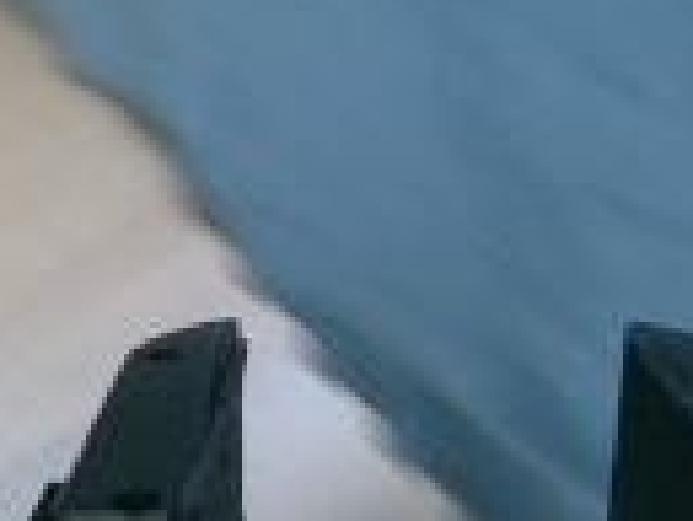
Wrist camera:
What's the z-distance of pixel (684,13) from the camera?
16.6cm
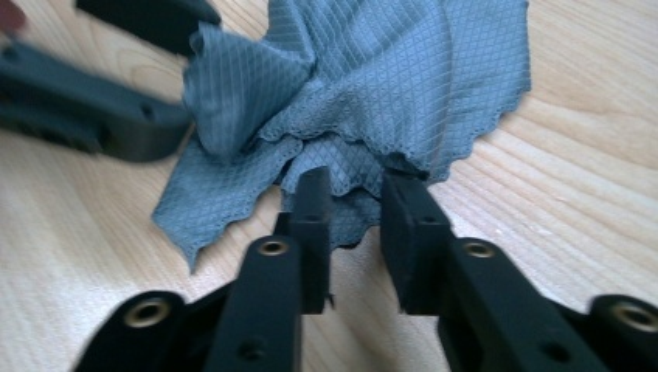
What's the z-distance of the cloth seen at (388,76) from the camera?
9.2cm
